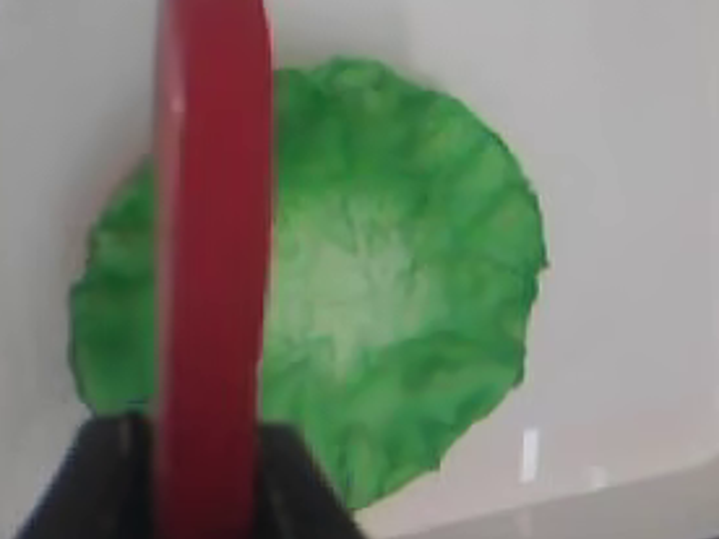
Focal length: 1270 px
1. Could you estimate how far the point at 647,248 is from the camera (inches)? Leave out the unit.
14.9
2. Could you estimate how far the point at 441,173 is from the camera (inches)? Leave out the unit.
12.6
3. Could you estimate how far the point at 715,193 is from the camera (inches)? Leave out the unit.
15.0
